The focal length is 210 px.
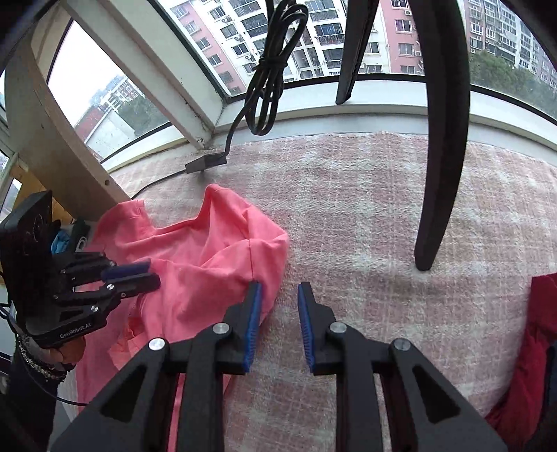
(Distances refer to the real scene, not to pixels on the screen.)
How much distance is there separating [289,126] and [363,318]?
0.178m

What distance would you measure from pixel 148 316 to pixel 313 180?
0.583 ft

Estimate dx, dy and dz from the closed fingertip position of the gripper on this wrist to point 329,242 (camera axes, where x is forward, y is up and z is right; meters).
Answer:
(0.001, 0.030, 0.029)

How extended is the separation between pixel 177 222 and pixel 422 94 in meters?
0.270

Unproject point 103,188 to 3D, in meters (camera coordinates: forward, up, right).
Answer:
(0.185, 0.051, -0.209)

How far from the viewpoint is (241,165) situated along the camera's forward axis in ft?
0.634

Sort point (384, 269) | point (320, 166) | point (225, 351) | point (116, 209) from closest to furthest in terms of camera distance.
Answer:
point (225, 351) < point (384, 269) < point (320, 166) < point (116, 209)

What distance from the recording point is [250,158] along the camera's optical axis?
0.630 ft

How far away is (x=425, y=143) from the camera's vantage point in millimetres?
130

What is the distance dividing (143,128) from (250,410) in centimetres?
44.3

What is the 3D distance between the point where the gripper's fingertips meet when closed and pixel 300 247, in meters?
0.030

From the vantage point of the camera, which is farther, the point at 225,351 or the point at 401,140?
the point at 401,140

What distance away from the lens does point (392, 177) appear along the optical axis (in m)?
0.131

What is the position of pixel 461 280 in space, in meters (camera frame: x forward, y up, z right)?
(0.088, -0.028, 0.104)

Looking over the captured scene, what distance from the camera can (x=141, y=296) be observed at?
16.4cm

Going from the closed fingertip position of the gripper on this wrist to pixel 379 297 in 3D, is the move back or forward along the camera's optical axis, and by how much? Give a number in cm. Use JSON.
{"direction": "back", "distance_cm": 2.4}

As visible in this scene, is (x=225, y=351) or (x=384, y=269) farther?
(x=384, y=269)

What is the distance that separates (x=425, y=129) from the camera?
0.134 meters

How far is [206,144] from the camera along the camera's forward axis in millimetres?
238

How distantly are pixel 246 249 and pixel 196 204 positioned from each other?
101 millimetres

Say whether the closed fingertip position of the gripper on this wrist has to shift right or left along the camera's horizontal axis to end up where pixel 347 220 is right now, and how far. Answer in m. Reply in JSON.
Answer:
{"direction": "right", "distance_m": 0.042}

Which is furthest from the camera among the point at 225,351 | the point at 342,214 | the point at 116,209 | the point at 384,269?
the point at 116,209

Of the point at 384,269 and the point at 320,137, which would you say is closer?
the point at 384,269

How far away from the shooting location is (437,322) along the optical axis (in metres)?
0.086

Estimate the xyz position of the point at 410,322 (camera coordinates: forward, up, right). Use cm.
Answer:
(9.2, -4.9, 7.1)

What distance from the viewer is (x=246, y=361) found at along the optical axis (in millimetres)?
61

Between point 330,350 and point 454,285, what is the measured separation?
3.43 inches
